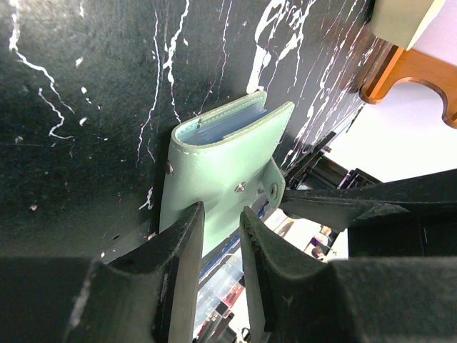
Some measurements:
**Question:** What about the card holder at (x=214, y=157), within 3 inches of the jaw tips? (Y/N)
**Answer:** Y.

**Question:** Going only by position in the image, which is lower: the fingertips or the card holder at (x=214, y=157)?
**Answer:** The fingertips.

